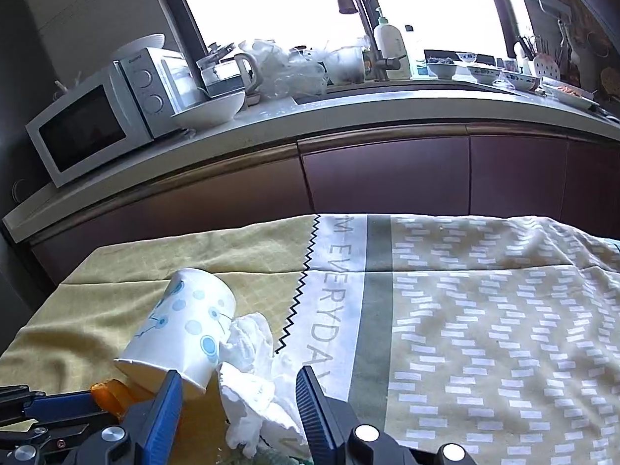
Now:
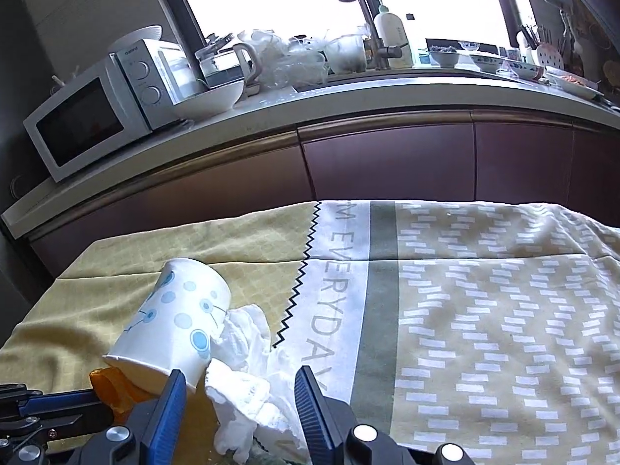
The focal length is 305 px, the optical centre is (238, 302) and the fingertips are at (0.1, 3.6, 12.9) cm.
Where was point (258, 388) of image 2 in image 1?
[265, 388]
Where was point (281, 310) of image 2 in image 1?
[282, 318]
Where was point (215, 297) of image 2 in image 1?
[222, 305]
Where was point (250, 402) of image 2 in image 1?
[258, 401]
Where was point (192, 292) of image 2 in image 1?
[201, 300]
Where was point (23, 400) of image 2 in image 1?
[27, 401]
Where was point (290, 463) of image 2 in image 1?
[293, 458]
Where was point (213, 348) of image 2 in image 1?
[222, 353]
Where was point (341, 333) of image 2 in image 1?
[339, 340]
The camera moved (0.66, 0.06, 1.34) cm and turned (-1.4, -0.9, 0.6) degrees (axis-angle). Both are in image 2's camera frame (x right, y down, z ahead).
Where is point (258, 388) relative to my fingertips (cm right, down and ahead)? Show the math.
In image 1: (265, 388)
Lens distortion: small
With the camera's turn undone = (265, 388) rotated by (1.4, 0.9, -0.6) degrees = (270, 380)
Disparity in x = 270 - 258 = 12 px
Pixels from centre = 270 - 238 = 32 px
Depth = (focal length × move right - pixels from centre × move ahead) / disparity = (305 × 0.66 - 32 × 1.34) / 12 = (201.3 - 42.88) / 12 = 158.42 / 12 = 13.2 cm
Right of the camera = (x - centre x) × depth / focal length = (258 - 238) × 13.2 / 305 = 0.9 cm
Down from the camera = (y - centre y) × depth / focal length = (388 - 302) × 13.2 / 305 = 3.7 cm
Offset = (right, down, depth) - fingertips = (0.9, 3.7, 13.2) - (0.1, 3.6, 12.9) = (0.8, 0.1, 0.3) cm
Between the fingers? yes
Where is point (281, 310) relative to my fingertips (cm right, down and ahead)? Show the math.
In image 1: (282, 318)
Lens distortion: small
With the camera's turn undone = (282, 318) rotated by (1.4, 0.9, -0.6) degrees = (287, 310)
Disparity in x = 287 - 281 = 6 px, too small to triangulate
Depth by eye ≈ 20.6 cm
Right of the camera = (x - centre x) × depth / focal length = (281 - 238) × 20.6 / 305 = 2.9 cm
Down from the camera = (y - centre y) × depth / focal length = (310 - 302) × 20.6 / 305 = 0.5 cm
Offset = (right, down, depth) - fingertips = (2.9, 0.5, 20.6) - (0.1, 3.6, 12.9) = (2.8, -3.1, 7.7) cm
Between the fingers? no
